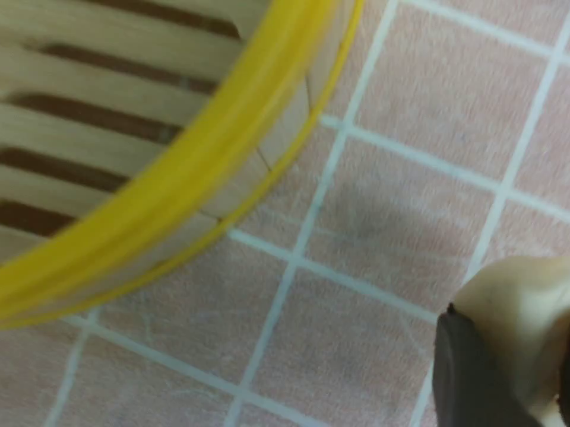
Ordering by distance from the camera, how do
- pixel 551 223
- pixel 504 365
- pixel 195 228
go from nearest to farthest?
pixel 504 365 < pixel 195 228 < pixel 551 223

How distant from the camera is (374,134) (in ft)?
0.512

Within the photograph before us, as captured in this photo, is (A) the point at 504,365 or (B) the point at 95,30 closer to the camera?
(A) the point at 504,365

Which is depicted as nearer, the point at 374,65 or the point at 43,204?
the point at 43,204

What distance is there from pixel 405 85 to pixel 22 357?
136mm

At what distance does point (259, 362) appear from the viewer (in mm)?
156

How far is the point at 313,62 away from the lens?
0.347 feet

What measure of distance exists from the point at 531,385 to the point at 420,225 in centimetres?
6.0

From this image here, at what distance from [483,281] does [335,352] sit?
0.059 metres

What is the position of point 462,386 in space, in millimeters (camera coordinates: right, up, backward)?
(28, -27, -83)

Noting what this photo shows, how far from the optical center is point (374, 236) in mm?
155

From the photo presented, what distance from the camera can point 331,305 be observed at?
155 millimetres

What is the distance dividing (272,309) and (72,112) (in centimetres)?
7.5

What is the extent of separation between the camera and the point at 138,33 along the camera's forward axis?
13.4 cm

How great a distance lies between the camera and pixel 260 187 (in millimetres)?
145

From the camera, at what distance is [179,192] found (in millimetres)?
94

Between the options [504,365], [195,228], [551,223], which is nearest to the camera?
[504,365]

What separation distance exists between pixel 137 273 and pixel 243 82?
0.213ft

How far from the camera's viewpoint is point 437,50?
6.13 inches

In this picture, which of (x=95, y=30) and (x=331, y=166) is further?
(x=331, y=166)

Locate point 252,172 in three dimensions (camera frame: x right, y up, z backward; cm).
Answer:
(-0.7, 0.9, -12.2)

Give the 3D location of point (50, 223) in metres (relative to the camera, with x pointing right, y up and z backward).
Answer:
(-0.058, -0.003, -0.136)

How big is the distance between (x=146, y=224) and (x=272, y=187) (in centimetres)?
6.7
